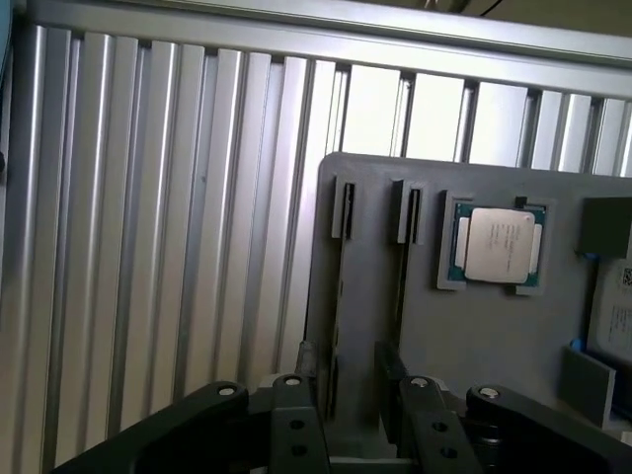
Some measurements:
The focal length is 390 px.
From the lens, pixel x=585, y=279 is about 23.8 cm away.
The depth of pixel x=218, y=202 is 23.9 cm.
The estimated depth of pixel x=476, y=206 from the camera is 22.4 cm.
